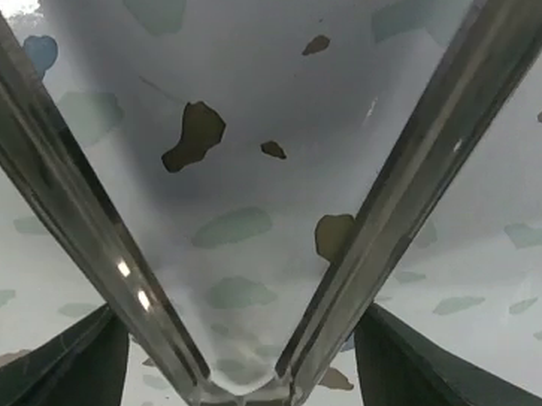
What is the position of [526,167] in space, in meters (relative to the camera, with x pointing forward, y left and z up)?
(0.133, -0.056, 0.008)

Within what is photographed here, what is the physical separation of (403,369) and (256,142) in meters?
0.054

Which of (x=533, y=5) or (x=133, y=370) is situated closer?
(x=533, y=5)

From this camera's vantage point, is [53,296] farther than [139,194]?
Yes

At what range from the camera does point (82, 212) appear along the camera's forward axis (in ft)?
0.355

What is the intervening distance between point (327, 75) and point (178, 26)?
0.029 meters

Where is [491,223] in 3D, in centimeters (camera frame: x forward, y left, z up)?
(14.5, -5.4, -0.5)

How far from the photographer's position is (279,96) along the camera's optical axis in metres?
0.117

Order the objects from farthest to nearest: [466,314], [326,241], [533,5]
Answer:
[466,314] → [326,241] → [533,5]

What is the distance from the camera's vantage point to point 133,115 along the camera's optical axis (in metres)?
0.119

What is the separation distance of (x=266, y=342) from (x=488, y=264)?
0.226ft

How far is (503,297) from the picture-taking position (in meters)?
0.167

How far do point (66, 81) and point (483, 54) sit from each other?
75mm

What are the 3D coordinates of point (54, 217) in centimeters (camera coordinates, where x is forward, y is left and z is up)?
(10.5, 3.9, -0.3)

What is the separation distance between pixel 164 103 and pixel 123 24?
0.058ft

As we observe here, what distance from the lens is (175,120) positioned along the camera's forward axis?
0.120 metres

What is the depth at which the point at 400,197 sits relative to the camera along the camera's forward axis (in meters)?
0.115

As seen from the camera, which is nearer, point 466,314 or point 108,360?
point 108,360

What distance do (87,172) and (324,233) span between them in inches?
2.38

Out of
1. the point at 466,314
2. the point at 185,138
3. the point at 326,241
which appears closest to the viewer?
the point at 185,138

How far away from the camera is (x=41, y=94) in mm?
105

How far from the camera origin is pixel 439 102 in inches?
4.23

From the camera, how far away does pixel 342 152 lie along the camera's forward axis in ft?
0.419
